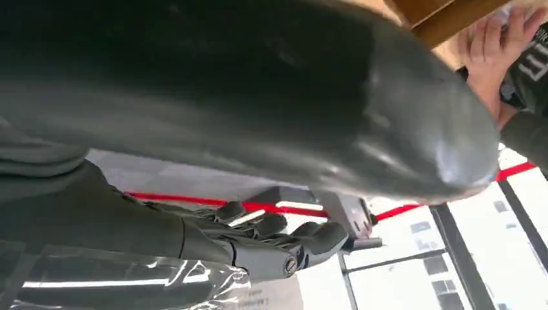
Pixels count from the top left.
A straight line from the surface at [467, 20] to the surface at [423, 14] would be 3.8 centimeters long.
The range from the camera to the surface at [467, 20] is 24.7 centimeters.
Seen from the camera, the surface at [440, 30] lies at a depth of 25.9 centimeters.
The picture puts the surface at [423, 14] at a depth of 25.1 centimeters.
